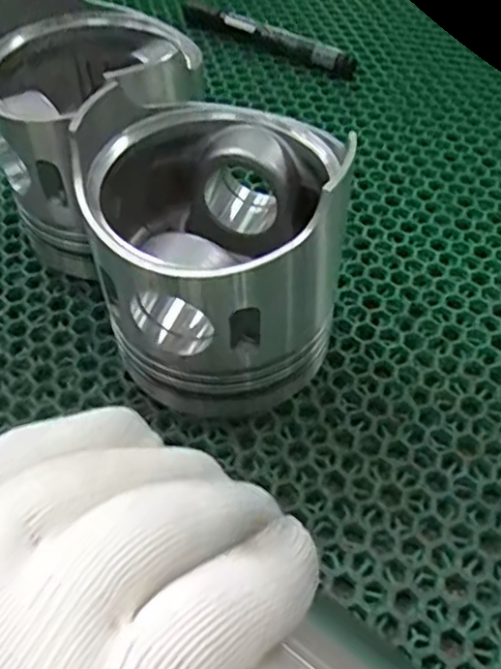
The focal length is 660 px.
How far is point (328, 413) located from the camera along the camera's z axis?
0.30 meters

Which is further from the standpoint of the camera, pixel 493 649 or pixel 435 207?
pixel 435 207

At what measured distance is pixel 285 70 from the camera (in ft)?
1.58

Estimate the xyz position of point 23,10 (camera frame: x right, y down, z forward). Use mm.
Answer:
(-108, -154, 324)

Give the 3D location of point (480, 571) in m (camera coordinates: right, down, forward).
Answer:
(0.089, 0.092, 0.253)

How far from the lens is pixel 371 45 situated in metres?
0.50

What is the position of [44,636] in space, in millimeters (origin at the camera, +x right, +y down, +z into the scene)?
(-36, 53, 116)

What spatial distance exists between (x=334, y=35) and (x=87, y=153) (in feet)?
1.08

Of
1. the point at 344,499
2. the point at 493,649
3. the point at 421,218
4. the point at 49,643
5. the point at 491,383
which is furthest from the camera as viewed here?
the point at 421,218

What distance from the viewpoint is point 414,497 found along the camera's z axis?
273mm

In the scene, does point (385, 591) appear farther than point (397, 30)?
No

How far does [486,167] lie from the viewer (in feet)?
1.35

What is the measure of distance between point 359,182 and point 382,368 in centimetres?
13.8

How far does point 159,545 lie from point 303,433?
0.544ft

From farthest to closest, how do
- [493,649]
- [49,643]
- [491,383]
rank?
[491,383], [493,649], [49,643]

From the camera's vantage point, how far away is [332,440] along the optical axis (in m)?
0.29

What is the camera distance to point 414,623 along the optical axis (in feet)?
0.79

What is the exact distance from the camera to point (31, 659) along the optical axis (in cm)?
11.4

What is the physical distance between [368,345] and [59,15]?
0.22 metres

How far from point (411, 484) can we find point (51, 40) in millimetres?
276

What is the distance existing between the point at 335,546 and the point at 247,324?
0.311ft

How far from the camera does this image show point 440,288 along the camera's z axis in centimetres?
34.6
